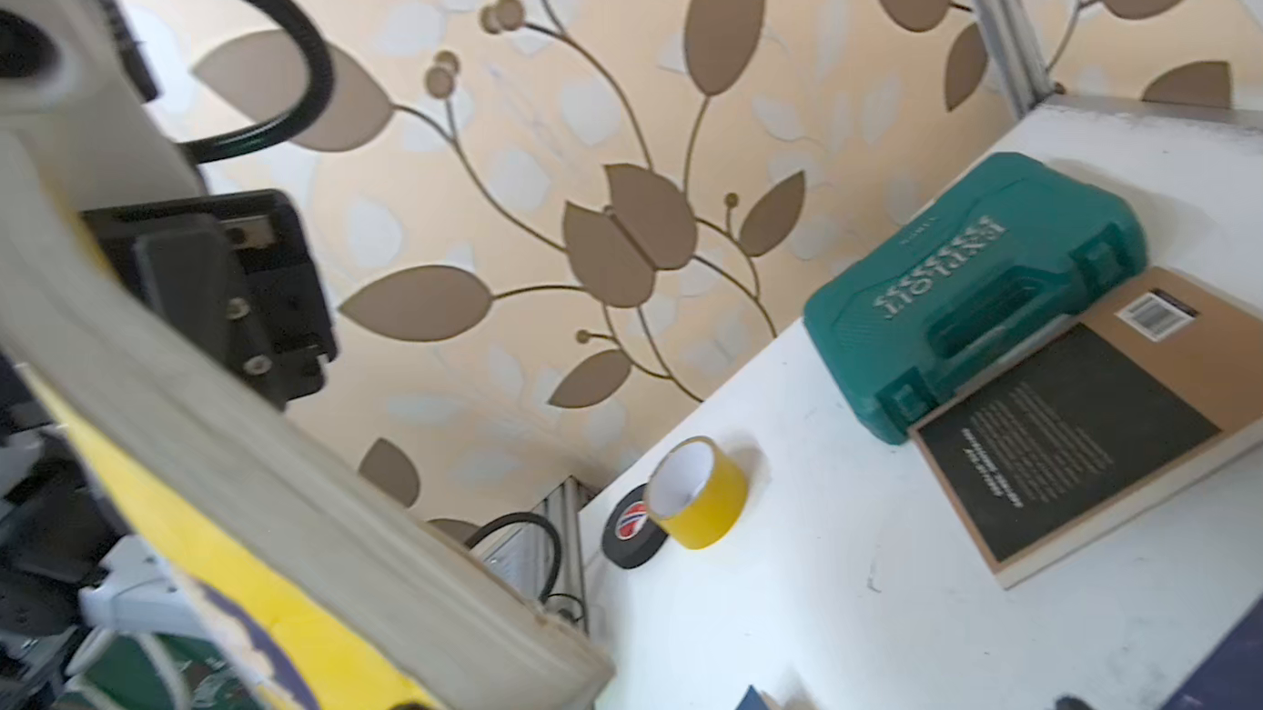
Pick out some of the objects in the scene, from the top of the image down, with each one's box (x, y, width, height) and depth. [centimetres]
- green plastic tool case: [803, 154, 344, 290], 47.9 cm
- yellow tape roll: [646, 436, 102, 113], 61.5 cm
- black tape roll: [601, 485, 67, 84], 63.2 cm

